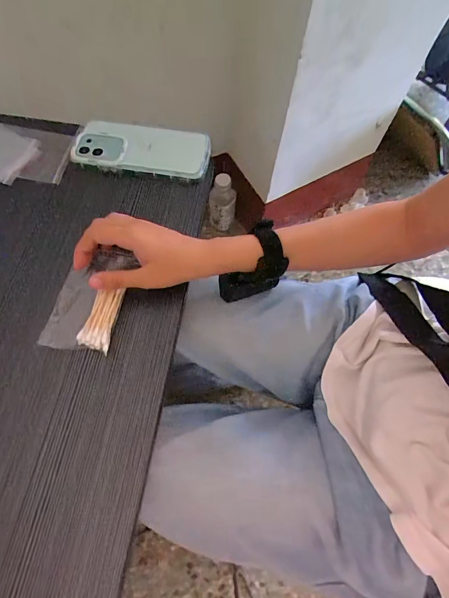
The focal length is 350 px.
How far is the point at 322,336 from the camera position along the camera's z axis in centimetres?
40.9

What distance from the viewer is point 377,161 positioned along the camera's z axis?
101.3 cm

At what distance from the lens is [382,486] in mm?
355

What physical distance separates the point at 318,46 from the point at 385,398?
0.512 metres

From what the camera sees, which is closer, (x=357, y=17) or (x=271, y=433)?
(x=271, y=433)

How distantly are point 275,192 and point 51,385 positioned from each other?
62.8 centimetres

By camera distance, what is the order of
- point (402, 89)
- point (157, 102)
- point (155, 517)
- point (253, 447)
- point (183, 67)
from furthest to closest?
point (402, 89) → point (157, 102) → point (183, 67) → point (253, 447) → point (155, 517)

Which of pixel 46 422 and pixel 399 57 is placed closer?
pixel 46 422

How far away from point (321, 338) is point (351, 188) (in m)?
0.752

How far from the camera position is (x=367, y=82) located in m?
0.644

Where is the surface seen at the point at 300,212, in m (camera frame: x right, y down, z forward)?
(0.210, -0.240, 0.954)

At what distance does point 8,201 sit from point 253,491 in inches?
16.59

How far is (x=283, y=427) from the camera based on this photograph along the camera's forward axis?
389 mm

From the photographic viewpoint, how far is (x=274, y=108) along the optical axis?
2.307 ft

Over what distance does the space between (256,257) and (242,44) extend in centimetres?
29.0

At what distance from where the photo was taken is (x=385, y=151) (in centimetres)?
99.6

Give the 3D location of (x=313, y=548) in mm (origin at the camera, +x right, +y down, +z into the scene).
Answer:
(93, 261, 361)

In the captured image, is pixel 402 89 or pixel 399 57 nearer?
pixel 399 57

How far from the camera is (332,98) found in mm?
631

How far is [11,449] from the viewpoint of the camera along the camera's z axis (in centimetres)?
37.8

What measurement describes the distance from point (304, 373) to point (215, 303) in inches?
5.61

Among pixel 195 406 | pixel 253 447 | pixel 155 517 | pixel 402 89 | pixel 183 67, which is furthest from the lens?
pixel 402 89

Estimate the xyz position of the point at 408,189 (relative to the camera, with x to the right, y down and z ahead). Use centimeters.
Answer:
(56.6, -33.6, 106.4)
